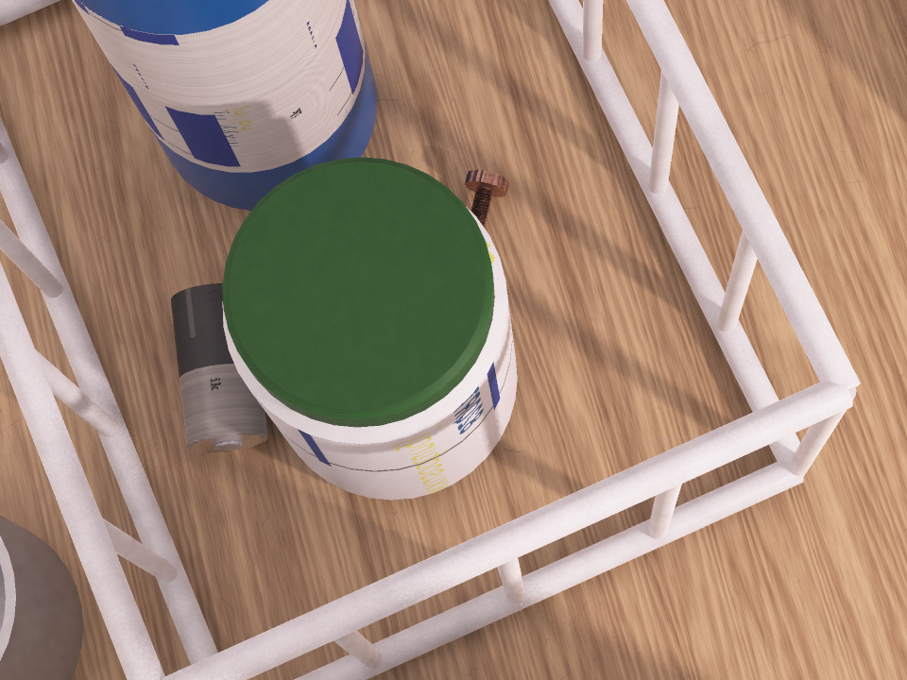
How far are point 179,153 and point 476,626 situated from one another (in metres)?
0.176

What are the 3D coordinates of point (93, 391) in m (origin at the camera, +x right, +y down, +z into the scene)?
(-0.117, 0.017, 0.633)

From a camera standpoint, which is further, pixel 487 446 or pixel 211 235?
pixel 211 235

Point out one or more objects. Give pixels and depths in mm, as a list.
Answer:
- jar (373, 326): 520 mm

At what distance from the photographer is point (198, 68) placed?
1.747 ft

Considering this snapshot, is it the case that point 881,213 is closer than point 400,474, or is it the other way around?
point 400,474

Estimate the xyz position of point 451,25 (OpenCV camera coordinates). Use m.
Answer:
(-0.001, -0.108, 0.668)

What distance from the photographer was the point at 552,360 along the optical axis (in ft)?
2.089

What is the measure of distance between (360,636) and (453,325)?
9.5 centimetres

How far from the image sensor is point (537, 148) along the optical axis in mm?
655

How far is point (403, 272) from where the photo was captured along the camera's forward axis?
20.59 inches

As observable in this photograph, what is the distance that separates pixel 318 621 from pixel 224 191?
19.2cm

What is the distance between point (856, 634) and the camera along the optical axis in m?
0.609

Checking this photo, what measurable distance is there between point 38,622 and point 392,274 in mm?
154

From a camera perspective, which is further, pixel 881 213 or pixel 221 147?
pixel 881 213

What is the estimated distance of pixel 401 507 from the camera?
0.628 m

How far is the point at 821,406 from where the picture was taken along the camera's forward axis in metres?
0.503

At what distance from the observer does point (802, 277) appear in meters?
0.512
